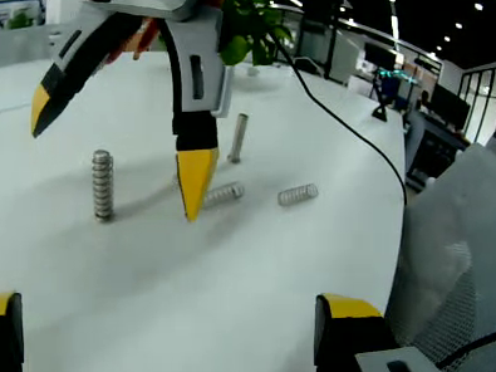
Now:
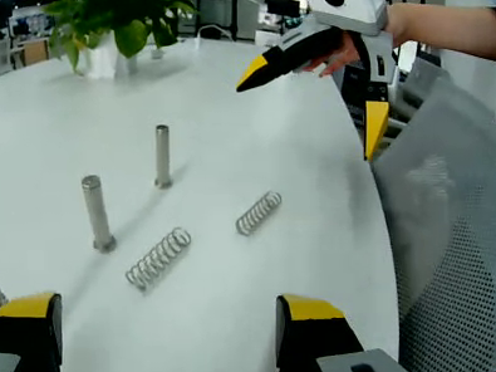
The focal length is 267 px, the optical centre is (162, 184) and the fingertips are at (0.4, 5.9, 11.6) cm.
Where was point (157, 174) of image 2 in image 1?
[231, 150]
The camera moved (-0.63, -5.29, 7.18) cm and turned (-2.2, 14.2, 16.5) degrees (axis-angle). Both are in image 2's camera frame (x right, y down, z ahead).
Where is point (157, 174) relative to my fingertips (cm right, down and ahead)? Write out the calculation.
Match in image 1: (231, 150)
Lens distortion: small
Corrected for the turn = (231, 150) rotated by (2.2, -14.2, -16.5) degrees = (151, 132)
Parallax in y = 132 - 174 = -42 px
Pixels from centre = 132 - 184 = -52 px
Depth = (focal length × move down - pixels from centre × move ahead) / parallax = (267 × (-5.29) - (-52) × 7.18) / (-42) = (-1412.43 - (-373.36)) / (-42) = -1039.07 / (-42) = 24.7 cm
Right of the camera = (x - centre x) × depth / focal length = (157 - 162) × 24.7 / 267 = -0.5 cm
Down from the camera = (y - centre y) × depth / focal length = (174 - 184) × 24.7 / 267 = -0.9 cm
From the fingertips = (right, down, depth) - fingertips = (-0.5, -0.9, 24.7) - (0.4, 5.9, 11.6) = (-0.9, -6.8, 13.1) cm
Between the fingers? no
